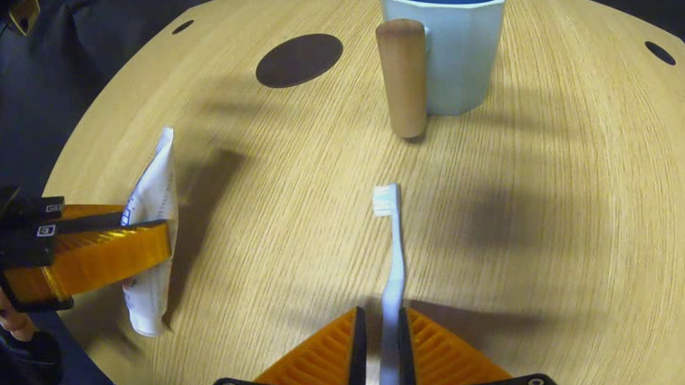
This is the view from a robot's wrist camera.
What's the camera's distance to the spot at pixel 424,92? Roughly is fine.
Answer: 16 cm
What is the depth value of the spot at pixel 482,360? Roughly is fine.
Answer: 8 cm
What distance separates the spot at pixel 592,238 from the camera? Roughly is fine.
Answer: 14 cm
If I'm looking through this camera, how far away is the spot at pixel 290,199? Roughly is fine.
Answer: 20 cm
